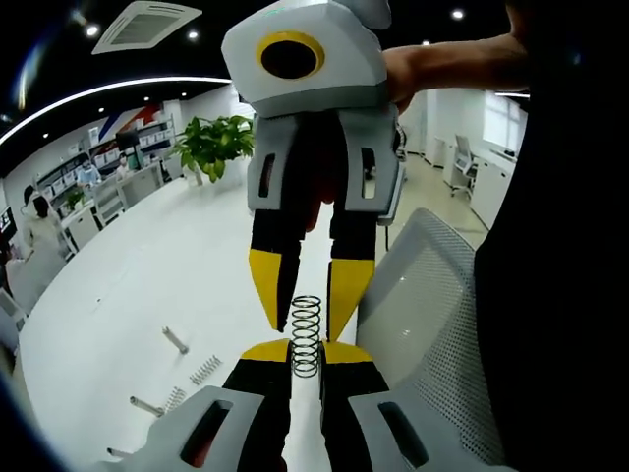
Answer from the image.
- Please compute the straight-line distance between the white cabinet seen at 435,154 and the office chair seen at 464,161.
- 65.9 inches
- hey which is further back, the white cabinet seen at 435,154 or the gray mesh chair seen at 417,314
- the white cabinet
